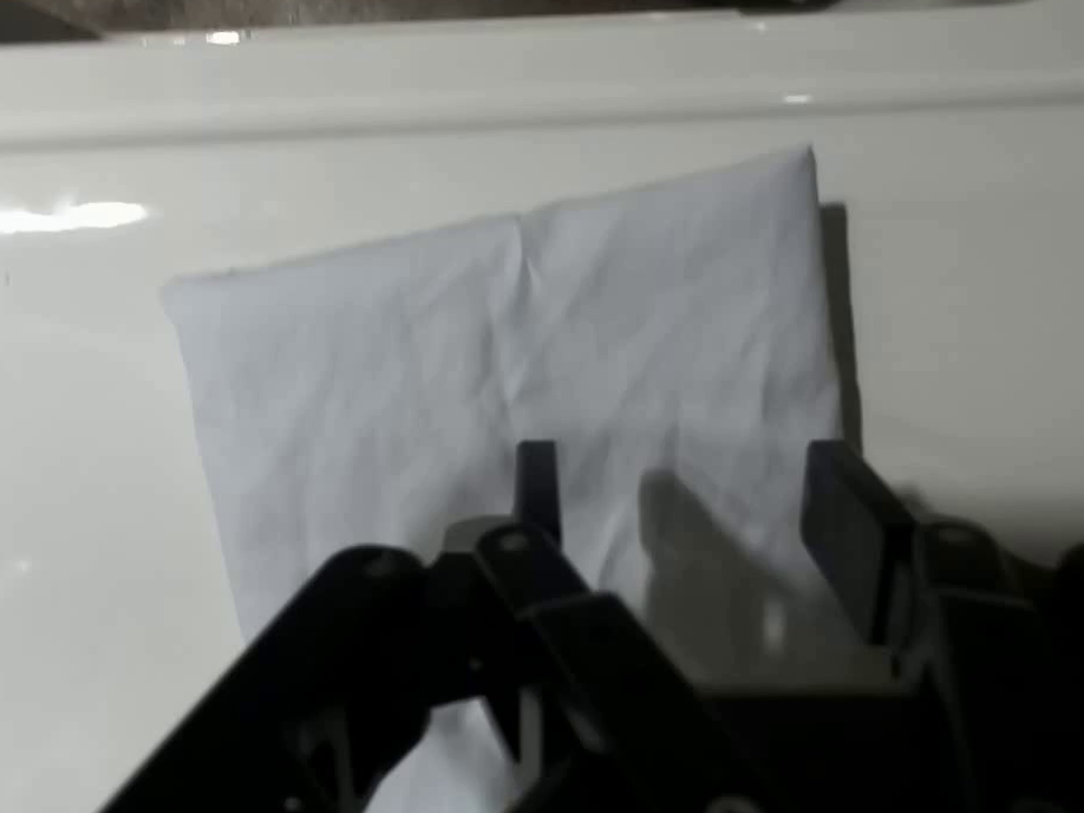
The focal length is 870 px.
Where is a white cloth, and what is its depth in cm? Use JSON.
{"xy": [594, 323], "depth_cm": 22.0}
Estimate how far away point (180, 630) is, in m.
0.257
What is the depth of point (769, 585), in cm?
23.3
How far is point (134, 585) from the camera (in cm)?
25.3
